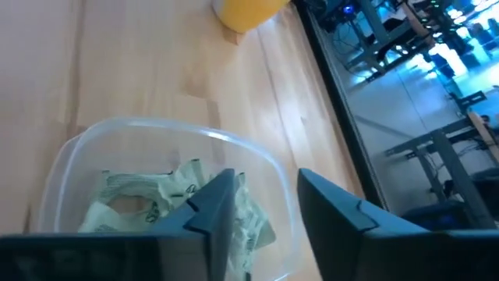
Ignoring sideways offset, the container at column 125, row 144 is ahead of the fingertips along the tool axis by 2.6 in.
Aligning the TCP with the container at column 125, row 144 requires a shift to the left.
